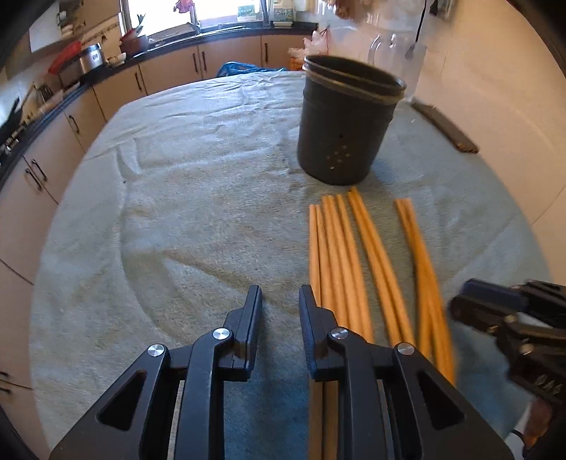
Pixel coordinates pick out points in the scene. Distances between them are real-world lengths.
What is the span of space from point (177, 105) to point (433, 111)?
50.5 cm

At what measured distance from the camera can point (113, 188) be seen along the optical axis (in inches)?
7.27

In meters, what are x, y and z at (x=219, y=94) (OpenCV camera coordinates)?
(-0.108, -0.247, 0.311)

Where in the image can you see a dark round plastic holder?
(345, 127)

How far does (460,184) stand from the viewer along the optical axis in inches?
8.18

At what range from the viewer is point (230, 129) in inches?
9.42

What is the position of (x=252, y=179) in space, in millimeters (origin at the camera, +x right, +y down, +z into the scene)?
(-26, -50, 189)

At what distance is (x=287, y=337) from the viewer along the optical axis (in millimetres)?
120

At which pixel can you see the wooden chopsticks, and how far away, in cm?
(340,255), 14.5 cm

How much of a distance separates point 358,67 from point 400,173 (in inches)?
4.76

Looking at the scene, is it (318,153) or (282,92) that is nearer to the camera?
(318,153)

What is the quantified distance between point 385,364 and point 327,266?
0.082 meters

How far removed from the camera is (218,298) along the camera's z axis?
5.16 inches

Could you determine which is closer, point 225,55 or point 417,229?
point 417,229

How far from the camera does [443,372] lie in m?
0.093

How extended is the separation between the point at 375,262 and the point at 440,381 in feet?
0.331

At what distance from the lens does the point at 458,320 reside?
103mm

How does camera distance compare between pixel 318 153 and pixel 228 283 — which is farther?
pixel 318 153

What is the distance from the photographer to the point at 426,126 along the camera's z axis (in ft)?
0.953
